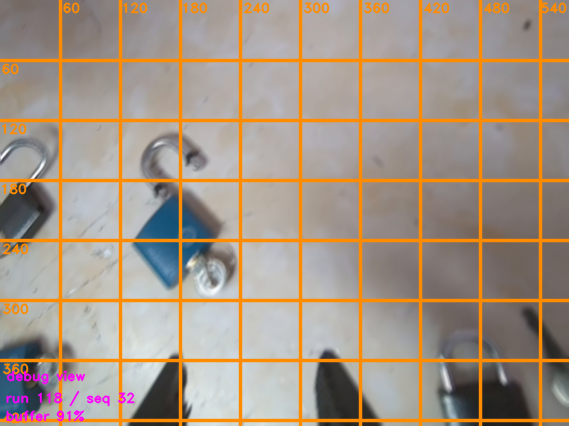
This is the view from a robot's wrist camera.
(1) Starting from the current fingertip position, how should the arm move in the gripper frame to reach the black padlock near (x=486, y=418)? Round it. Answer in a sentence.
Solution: That's 4 inches right, 2 inches down and 1 inch forward.
